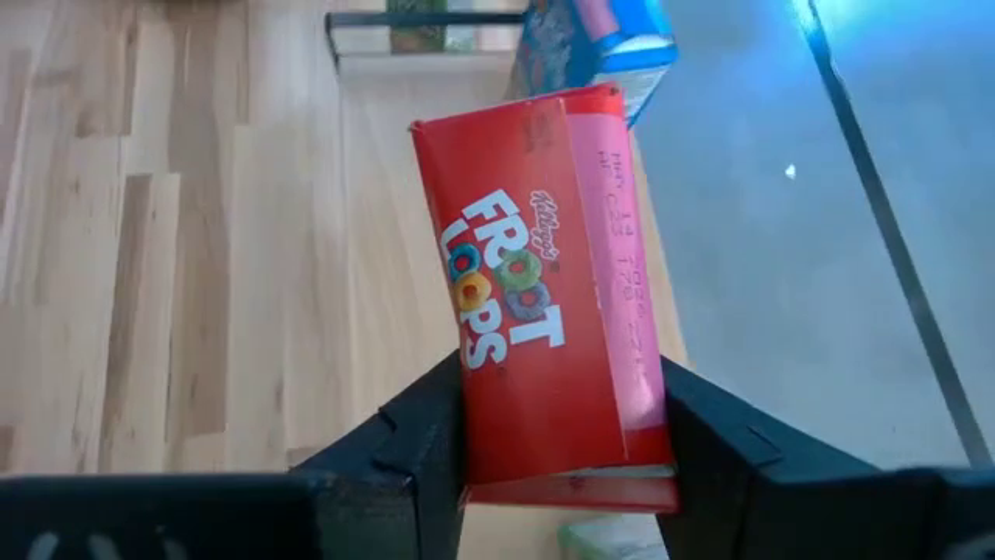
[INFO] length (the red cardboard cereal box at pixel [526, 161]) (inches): 3
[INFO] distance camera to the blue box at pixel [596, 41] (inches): 8
